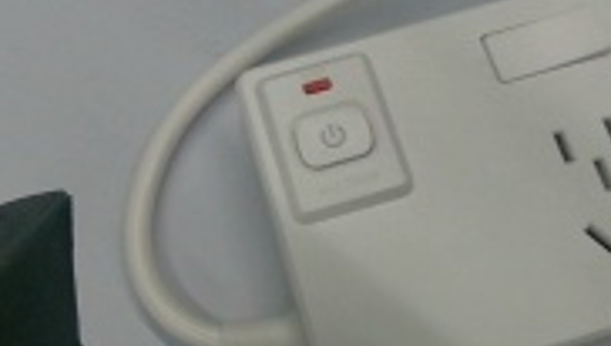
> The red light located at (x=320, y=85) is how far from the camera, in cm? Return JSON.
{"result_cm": 18.0}
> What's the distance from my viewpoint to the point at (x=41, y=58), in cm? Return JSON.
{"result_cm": 21.5}
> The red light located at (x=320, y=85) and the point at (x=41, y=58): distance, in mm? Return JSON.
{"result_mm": 90}
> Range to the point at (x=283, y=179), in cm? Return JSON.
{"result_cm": 17.4}
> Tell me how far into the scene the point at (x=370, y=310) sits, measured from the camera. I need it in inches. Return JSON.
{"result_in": 6.5}
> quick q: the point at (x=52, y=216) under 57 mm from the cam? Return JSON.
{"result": false}
